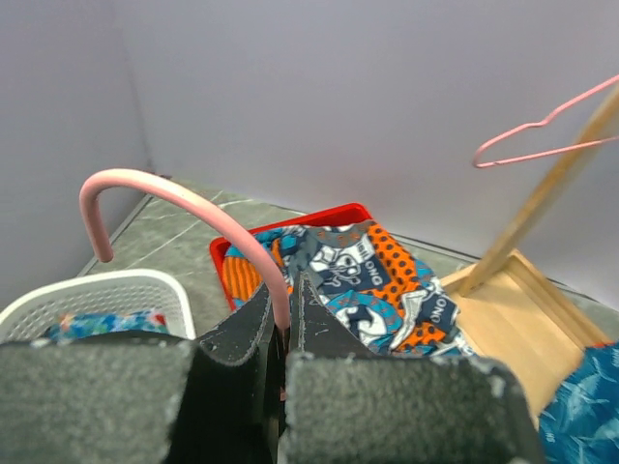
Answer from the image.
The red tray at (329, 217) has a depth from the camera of 68 centimeters.
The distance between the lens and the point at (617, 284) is 72 centimeters.
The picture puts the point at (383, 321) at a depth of 60 centimeters.
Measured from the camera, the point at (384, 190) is 71 centimeters away.
